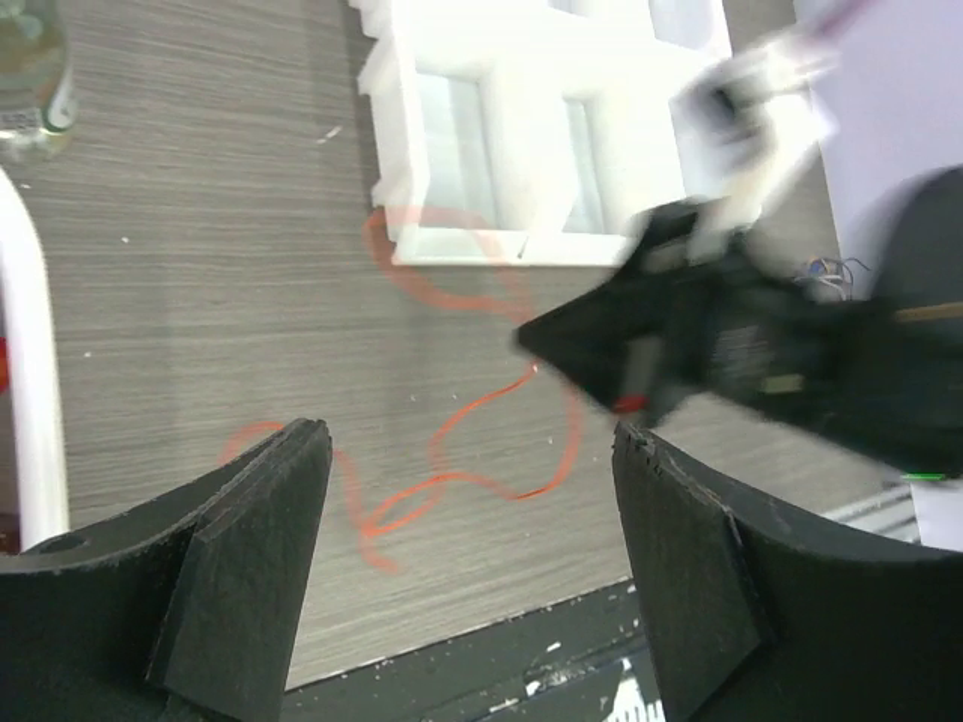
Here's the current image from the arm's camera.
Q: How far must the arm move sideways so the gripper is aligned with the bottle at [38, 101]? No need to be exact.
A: left 0.21 m
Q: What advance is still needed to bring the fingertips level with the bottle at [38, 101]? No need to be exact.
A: about 0.20 m
